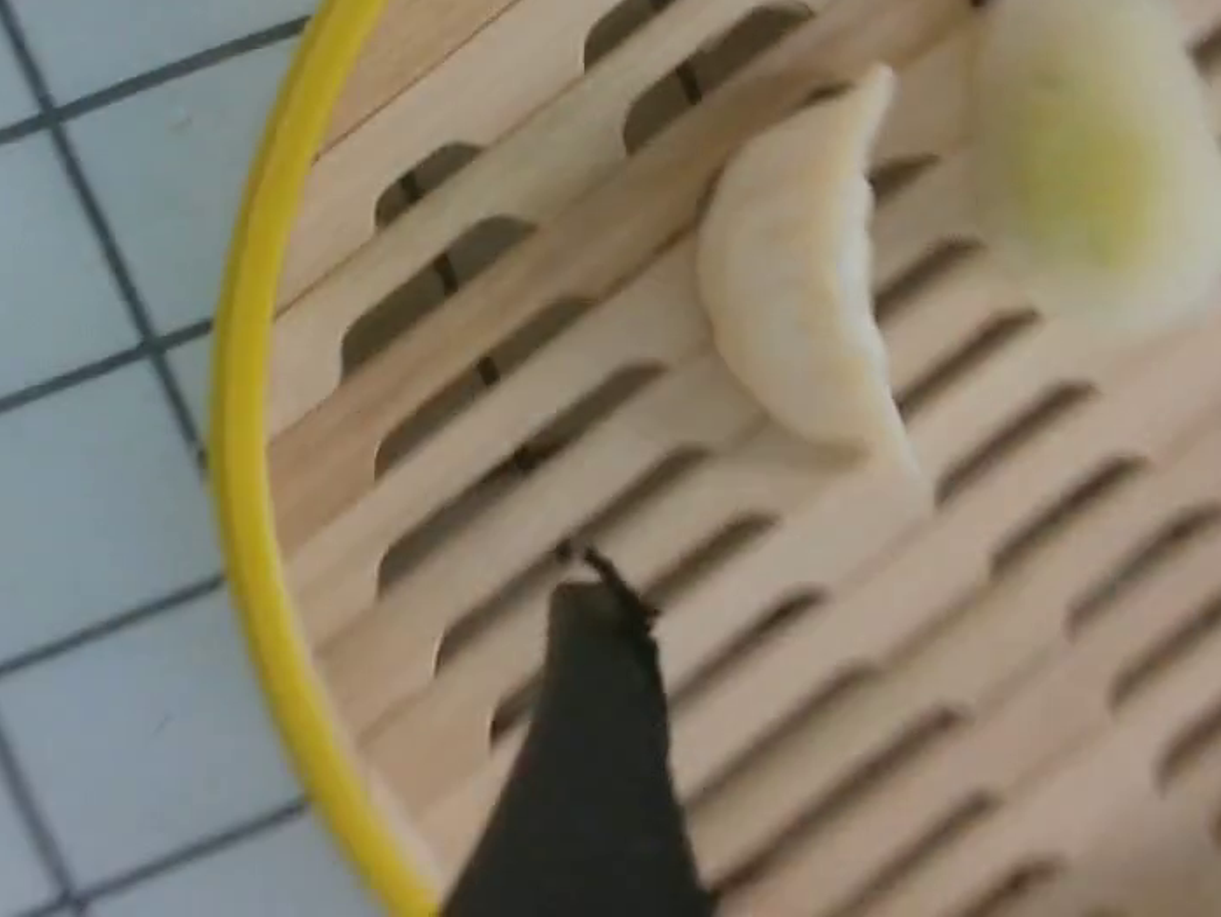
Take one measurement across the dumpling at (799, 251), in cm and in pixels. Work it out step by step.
True span ~ 4.9 cm
Edge pixels: (792, 115), (810, 442)
Span in the image = sqrt((810 - 792)**2 + (442 - 115)**2) = 327 px
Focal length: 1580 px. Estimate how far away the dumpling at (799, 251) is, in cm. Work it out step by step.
Distance = focal length * true span / span in the image = 1580 * 4.9 / 327 = 23.7 cm
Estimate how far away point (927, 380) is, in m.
0.245
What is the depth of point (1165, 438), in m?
0.242
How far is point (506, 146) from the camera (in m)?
0.236
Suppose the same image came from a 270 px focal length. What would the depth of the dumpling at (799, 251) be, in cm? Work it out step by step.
Distance = focal length * true span / span in the image = 270 * 4.9 / 327 = 4.0 cm
